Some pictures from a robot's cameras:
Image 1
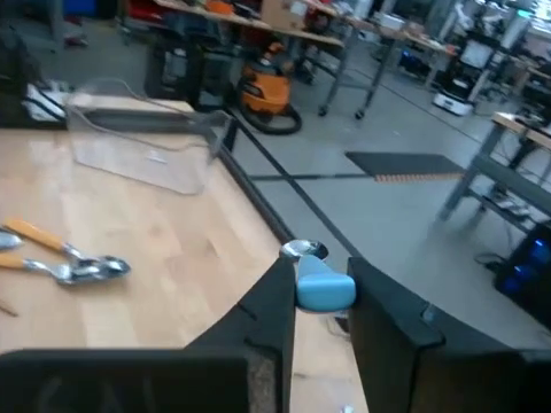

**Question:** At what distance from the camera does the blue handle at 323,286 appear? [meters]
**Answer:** 0.09 m

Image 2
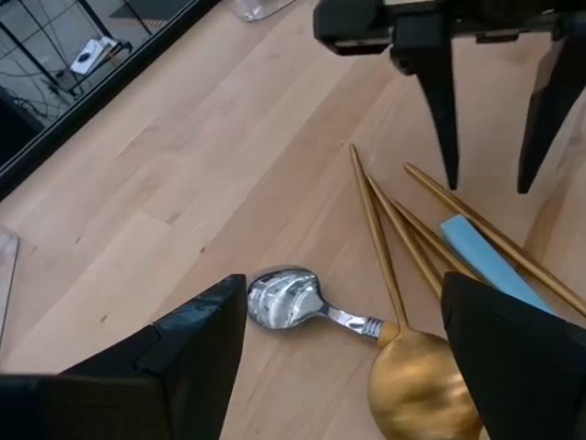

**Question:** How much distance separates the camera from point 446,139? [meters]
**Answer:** 0.20 m

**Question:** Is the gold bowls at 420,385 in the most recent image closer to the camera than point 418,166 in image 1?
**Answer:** Yes

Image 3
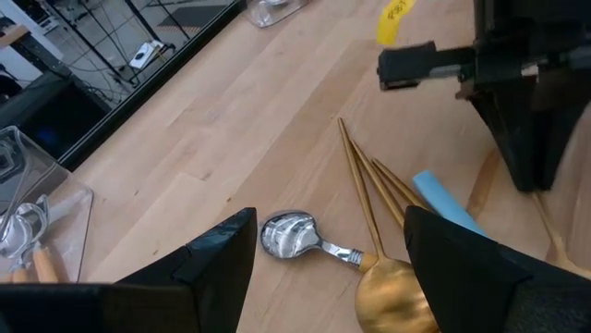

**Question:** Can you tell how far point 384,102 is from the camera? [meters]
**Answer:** 0.29 m

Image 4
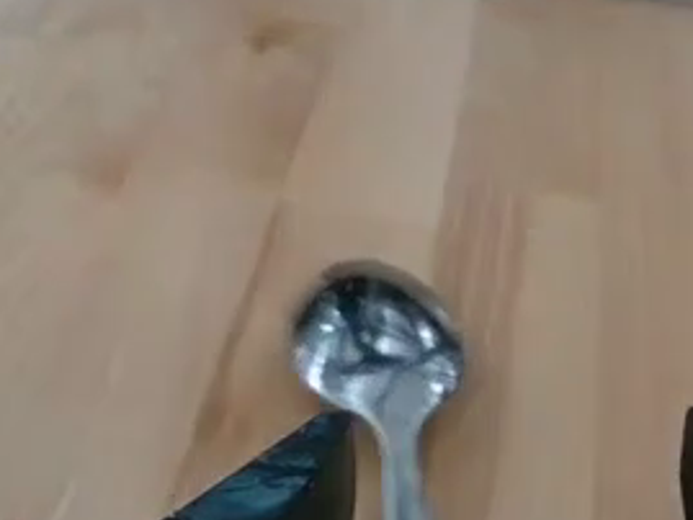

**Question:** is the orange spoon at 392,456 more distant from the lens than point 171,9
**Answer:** No

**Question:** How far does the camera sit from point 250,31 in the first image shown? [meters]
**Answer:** 3.33 m

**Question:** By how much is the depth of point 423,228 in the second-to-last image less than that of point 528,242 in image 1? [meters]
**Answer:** 2.00 m

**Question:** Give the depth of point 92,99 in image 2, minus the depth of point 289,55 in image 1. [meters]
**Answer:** -3.03 m

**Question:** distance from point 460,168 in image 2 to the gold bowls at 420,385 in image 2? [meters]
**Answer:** 0.14 m

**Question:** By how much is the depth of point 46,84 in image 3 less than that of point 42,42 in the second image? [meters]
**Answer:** 0.97 m

